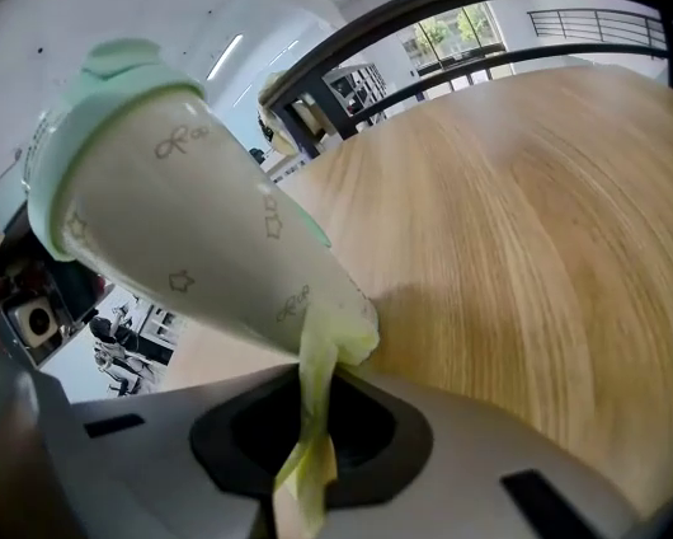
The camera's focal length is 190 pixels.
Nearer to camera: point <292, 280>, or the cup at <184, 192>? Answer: That's the cup at <184, 192>.
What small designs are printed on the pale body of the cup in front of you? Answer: Bows and stars
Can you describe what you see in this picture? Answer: A white cup with a mint green lid stands on a wooden table near the gripper, with a pale yellow strip in front of it and a bright room with shelves and windows behind.
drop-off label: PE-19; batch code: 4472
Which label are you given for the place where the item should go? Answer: PE-19
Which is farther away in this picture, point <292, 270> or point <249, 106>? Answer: Point <249, 106> sits farther back.
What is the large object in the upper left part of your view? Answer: It is a white cup with a light green lid.
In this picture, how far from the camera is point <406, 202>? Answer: The camera is 197 millimeters from point <406, 202>.
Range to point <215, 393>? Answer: Maybe 58 millimeters.
